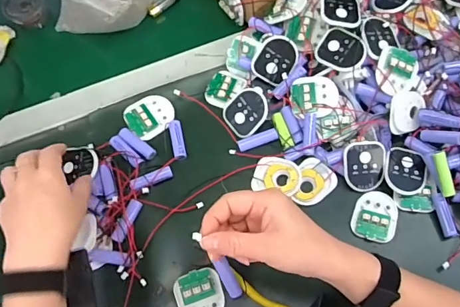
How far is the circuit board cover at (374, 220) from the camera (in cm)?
48.3
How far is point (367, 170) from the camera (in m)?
0.492
